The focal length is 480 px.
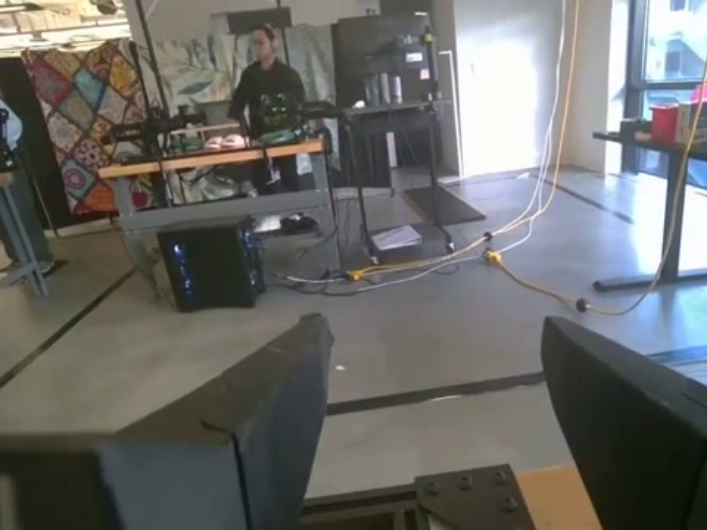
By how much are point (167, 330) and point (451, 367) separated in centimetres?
155.1

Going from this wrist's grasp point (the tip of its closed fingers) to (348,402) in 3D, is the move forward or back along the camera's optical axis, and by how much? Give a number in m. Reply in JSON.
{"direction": "forward", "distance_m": 1.685}

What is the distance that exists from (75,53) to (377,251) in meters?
3.869

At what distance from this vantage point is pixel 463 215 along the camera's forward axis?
385.4 centimetres

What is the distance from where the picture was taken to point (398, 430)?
62.94 inches

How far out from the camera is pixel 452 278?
274.1 cm

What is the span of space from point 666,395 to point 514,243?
326.9cm

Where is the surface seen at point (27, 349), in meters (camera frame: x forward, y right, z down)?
(2.630, -1.692, 0.442)

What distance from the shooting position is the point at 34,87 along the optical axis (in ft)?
16.034

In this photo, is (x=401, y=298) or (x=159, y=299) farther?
(x=159, y=299)

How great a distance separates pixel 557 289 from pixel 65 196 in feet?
16.424

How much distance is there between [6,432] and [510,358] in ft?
6.494

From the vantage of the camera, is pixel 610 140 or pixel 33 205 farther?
pixel 33 205

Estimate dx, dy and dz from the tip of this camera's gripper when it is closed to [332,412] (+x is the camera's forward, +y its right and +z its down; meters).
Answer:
(1.643, -0.094, 0.520)

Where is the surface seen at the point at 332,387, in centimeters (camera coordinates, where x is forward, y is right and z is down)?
(190.5, -8.0, 48.6)

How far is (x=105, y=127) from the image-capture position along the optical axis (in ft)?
16.592

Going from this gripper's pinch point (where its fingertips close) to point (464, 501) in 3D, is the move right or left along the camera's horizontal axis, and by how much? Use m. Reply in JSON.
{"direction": "right", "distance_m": 0.043}

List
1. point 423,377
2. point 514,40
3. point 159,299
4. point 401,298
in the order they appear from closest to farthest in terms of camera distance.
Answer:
point 423,377 < point 401,298 < point 159,299 < point 514,40

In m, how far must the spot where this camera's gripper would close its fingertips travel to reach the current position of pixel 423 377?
1.836

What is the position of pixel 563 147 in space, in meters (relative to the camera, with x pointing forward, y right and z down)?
(5.103, 2.338, -1.304)

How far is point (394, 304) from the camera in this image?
2535mm

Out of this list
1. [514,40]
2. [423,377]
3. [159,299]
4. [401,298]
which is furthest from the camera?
[514,40]

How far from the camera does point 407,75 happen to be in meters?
2.814

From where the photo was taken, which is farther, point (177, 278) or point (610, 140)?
point (177, 278)

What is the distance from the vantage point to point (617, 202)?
12.104 ft

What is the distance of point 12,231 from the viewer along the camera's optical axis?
3260mm

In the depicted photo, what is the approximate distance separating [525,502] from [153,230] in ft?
9.494
